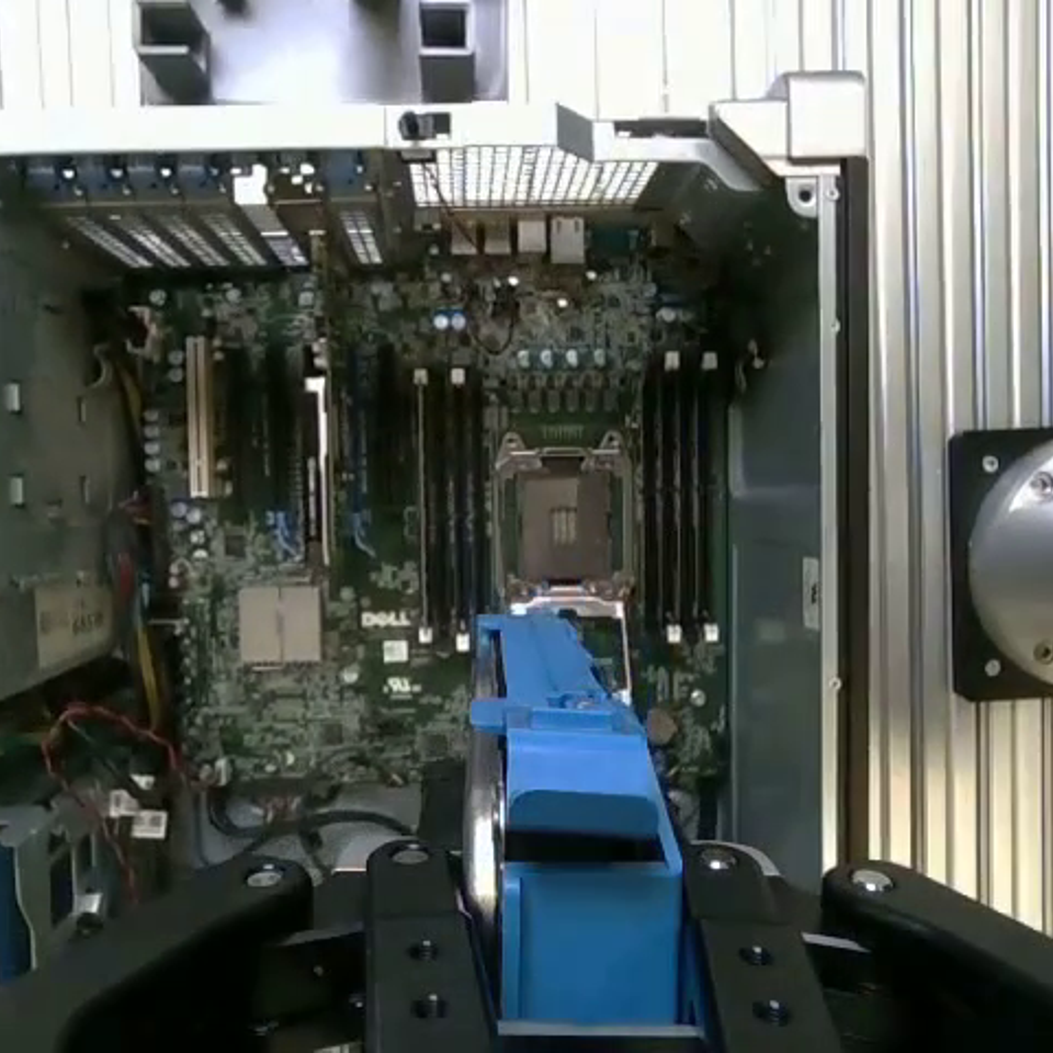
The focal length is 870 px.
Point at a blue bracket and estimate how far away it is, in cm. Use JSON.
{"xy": [591, 926], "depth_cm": 10.3}
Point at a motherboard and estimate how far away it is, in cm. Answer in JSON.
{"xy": [400, 455], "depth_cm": 48.8}
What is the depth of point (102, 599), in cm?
45.0
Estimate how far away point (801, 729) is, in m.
0.387
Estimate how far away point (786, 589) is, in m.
0.412
